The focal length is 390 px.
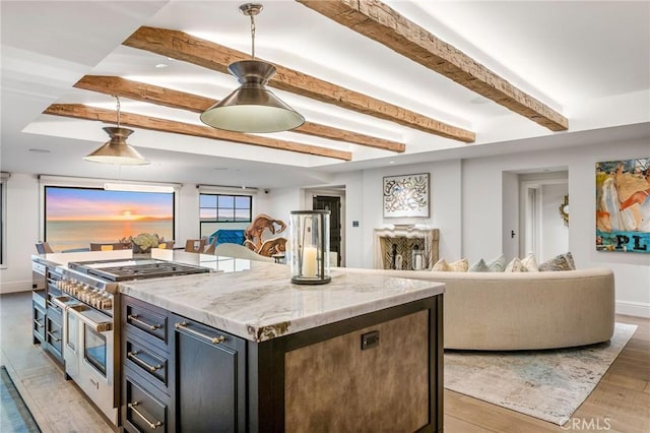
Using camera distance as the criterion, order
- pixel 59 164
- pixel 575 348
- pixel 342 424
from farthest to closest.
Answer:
pixel 59 164
pixel 575 348
pixel 342 424

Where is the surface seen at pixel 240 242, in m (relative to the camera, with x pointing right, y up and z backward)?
(-2.27, -0.69, -10.46)

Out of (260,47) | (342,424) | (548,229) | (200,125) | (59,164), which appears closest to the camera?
(342,424)

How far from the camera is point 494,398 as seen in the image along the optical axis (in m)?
2.70

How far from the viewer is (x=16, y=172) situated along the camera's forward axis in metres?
7.01

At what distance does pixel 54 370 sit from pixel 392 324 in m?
3.10

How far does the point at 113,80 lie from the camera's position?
10.9ft

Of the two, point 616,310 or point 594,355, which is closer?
point 594,355

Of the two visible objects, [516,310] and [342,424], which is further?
[516,310]

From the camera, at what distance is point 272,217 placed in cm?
1089

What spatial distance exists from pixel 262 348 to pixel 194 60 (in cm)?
218

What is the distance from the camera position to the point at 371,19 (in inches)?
82.8

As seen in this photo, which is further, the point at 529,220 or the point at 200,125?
the point at 529,220

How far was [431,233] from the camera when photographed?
6.80 meters

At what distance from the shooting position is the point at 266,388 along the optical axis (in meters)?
1.25

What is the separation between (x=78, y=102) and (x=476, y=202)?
5690 mm

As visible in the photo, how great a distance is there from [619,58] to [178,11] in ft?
11.5

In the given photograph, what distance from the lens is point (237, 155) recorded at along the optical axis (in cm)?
620

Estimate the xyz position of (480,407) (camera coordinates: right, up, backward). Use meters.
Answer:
(1.04, -1.26, -2.60)

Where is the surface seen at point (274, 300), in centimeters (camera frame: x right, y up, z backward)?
(-21, -35, -162)

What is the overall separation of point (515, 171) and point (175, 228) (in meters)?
7.12

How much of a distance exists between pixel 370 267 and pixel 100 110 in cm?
543

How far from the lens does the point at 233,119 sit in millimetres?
2250
